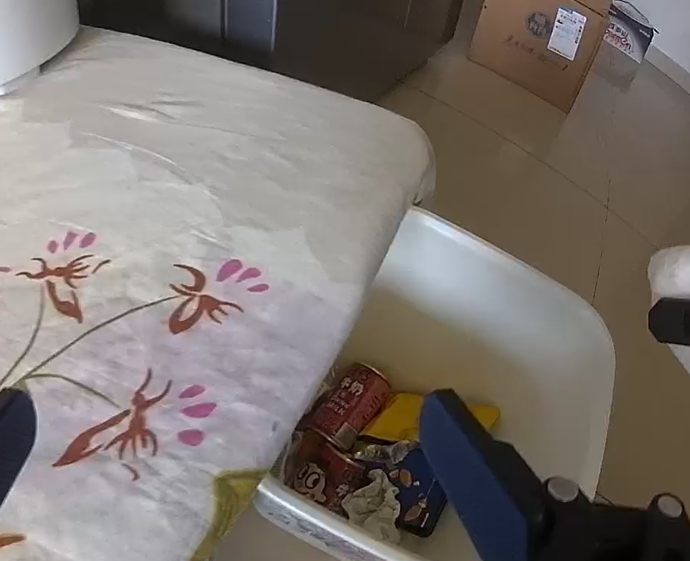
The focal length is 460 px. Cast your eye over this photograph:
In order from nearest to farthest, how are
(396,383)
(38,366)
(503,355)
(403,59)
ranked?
(38,366) < (503,355) < (396,383) < (403,59)

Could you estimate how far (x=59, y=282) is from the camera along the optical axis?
18.4 cm

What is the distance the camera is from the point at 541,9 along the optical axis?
0.93m

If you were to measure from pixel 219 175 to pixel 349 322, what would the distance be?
0.11 metres

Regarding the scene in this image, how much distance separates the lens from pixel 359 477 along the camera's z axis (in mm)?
404

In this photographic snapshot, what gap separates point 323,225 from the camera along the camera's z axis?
0.779ft

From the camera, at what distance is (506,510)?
0.246ft

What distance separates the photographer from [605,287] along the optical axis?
0.73 meters

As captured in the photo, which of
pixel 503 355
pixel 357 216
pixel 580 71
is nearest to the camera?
pixel 357 216

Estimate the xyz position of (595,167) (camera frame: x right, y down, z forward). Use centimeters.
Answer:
(61.9, -25.4, 96.3)

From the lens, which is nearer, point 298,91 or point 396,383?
point 298,91

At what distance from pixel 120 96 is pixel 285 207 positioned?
0.527 feet

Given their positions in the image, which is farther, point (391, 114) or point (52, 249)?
point (391, 114)

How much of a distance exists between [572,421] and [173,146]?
1.109ft

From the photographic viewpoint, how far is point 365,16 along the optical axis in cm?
57.8

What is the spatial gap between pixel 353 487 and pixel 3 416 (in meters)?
0.37

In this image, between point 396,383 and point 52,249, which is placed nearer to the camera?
point 52,249

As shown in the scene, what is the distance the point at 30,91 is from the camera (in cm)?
27.0

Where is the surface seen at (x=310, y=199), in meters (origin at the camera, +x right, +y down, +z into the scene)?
(-0.019, -0.044, 0.248)

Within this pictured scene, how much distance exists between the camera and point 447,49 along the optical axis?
113.1 cm

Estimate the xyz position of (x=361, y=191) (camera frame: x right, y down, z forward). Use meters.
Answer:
(0.010, -0.050, 0.260)

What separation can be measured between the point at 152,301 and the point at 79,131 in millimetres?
150

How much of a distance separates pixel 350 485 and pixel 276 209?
283 mm
